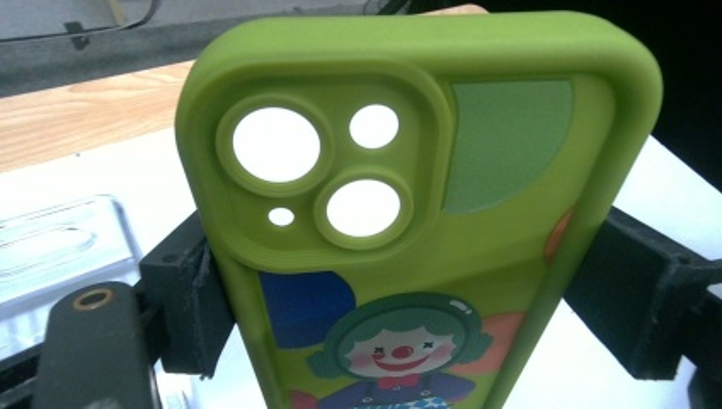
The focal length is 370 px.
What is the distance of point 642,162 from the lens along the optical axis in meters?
0.456

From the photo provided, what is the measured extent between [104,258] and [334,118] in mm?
272

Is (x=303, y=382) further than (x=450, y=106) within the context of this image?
Yes

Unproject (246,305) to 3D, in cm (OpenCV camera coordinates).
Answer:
(-2.4, 2.1, 7.8)

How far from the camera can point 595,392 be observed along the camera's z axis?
0.287 meters

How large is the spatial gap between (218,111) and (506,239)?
57mm

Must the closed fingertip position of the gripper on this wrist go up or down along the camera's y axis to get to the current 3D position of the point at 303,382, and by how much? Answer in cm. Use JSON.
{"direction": "down", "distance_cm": 4.0}

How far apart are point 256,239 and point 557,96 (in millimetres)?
55

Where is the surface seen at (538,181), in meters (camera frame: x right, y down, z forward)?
(0.032, -0.004, 0.066)

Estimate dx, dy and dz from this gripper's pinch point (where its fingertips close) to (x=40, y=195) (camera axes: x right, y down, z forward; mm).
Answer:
(-247, -15, 158)

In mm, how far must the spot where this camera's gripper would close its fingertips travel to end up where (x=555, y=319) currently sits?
270

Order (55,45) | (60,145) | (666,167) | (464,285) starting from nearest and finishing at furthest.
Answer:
(464,285) → (60,145) → (666,167) → (55,45)

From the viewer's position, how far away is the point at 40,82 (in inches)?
47.44

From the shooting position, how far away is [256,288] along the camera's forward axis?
0.075 m

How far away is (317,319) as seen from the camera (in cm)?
8.2

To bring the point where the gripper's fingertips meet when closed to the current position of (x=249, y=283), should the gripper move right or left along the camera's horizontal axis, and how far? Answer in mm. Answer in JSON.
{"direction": "left", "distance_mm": 32}

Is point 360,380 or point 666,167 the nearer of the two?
point 360,380

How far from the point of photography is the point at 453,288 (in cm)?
8.0

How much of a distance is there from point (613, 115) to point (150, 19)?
1.795 m

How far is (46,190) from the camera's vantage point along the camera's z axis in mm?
275

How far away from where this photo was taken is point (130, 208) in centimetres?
28.1

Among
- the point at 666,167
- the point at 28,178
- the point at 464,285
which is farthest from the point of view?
the point at 666,167

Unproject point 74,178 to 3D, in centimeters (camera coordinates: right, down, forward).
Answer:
(-22.2, -2.1, 28.4)

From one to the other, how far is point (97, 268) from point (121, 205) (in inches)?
2.06

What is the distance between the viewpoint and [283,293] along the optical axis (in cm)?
7.7

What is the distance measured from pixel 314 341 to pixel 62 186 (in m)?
0.293

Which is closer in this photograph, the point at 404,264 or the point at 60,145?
the point at 404,264
